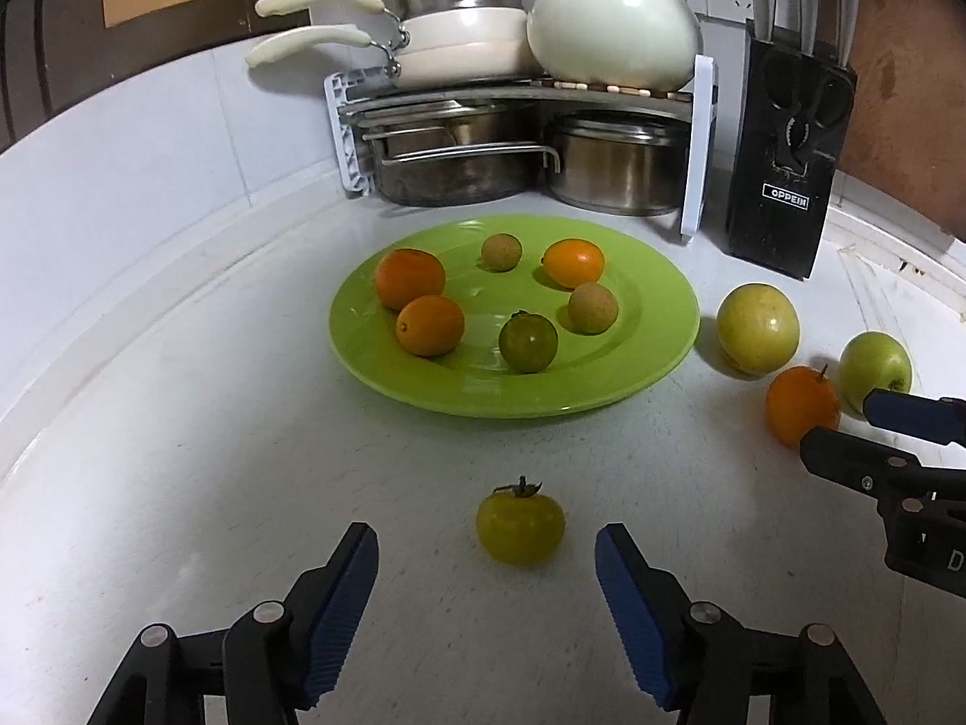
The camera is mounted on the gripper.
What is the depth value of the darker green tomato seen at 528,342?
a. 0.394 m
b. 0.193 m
b.

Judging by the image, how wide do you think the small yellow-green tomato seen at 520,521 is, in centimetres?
2.9 cm

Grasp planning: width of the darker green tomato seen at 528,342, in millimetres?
29 mm

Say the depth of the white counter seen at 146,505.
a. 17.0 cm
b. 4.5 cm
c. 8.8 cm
a.

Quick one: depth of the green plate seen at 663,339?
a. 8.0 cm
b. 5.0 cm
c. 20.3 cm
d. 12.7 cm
c.

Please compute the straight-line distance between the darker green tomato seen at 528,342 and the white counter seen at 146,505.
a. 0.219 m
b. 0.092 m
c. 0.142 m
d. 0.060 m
a.

